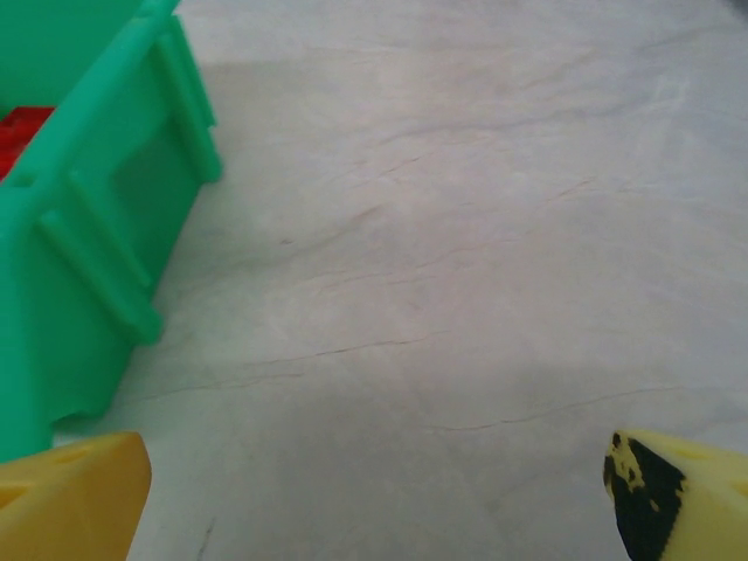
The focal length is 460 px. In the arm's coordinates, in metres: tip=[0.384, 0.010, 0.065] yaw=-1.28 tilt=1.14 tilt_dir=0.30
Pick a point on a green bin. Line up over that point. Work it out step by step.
Green bin: pixel (94, 234)
Spot straight below the gripper: (382, 514)
Error right in the image ≈ -0.082 m
Error up in the image ≈ 0.064 m
Image right, in the arm's axes = (cos(yaw), sin(yaw)) = (cos(-1.28), sin(-1.28)) = (0.287, -0.958)
Image up, in the arm's axes = (-sin(yaw), cos(yaw)) = (0.958, 0.287)
Move = error right × image right + error up × image up = -0.082 × (0.287, -0.958) + 0.064 × (0.958, 0.287) = (0.038, 0.097) m
Target = tip + move = (0.384, 0.010) + (0.038, 0.097) = (0.422, 0.107) m
Length of the move = √(0.038² + 0.097²) = 0.104 m
Lined up before moving (within 0.02 m)? 0.104 ≥ 0.02, so no
